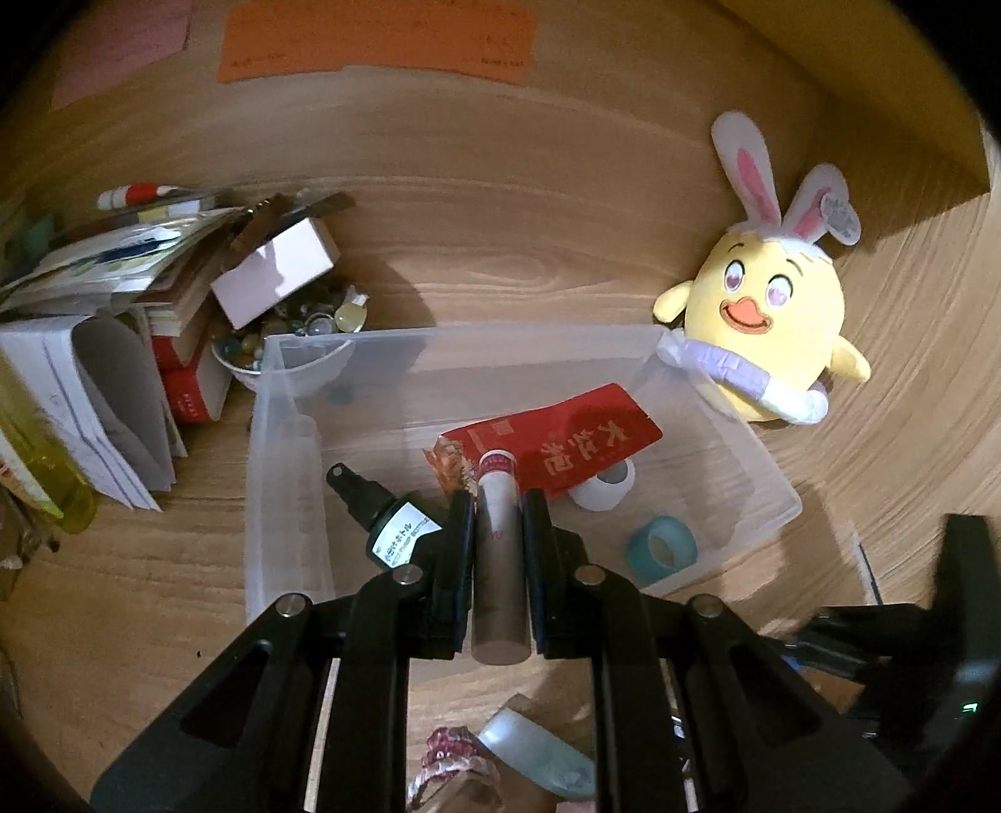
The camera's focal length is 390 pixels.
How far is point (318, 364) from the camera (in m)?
0.187
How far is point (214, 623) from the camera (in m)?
0.130
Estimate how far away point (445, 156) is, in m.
0.222
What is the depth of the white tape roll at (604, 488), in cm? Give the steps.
Real size ≈ 3.8 cm
Edges: (578, 506), (635, 474)
Size in pixels = √((635 − 578)² + (506 − 474)²) = 65 px
Depth = focal length × real size / size in pixels = 390 × 3.8 / 65 = 22.8 cm
